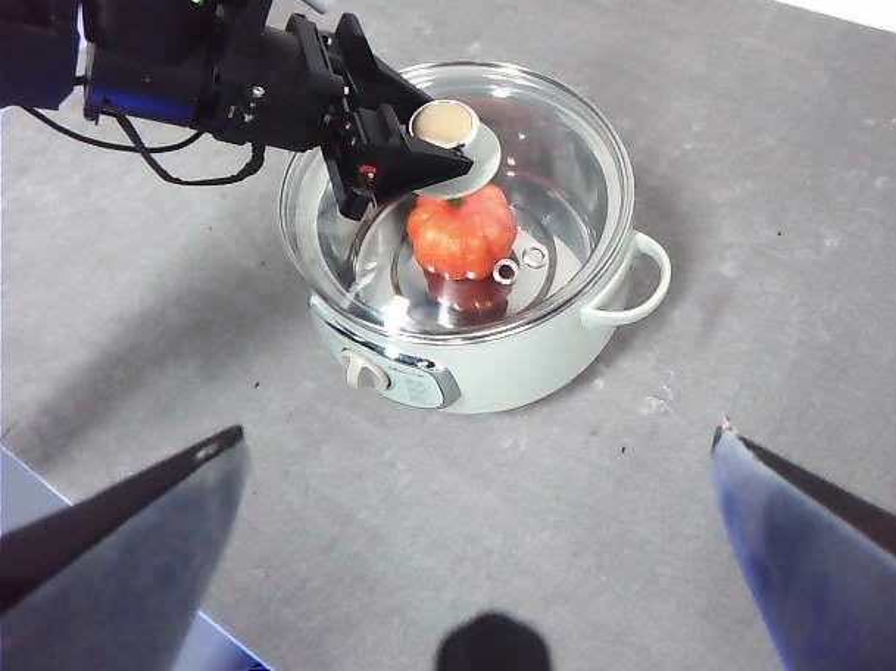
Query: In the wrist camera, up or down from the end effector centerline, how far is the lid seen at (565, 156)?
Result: 1 millimetre up
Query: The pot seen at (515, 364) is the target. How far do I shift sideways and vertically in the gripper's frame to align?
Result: right 22 millimetres; down 114 millimetres
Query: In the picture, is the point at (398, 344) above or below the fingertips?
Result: above
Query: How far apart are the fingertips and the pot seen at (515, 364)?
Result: 300 millimetres
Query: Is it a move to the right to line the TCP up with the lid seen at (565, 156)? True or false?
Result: true
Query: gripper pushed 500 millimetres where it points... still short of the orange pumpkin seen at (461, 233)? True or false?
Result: false
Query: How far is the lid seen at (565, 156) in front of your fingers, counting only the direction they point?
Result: 410 millimetres
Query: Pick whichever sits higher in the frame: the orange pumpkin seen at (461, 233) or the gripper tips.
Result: the orange pumpkin seen at (461, 233)
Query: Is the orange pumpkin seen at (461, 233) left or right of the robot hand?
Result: left
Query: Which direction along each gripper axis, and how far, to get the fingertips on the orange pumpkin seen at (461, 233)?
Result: left 14 millimetres; down 46 millimetres; forward 355 millimetres
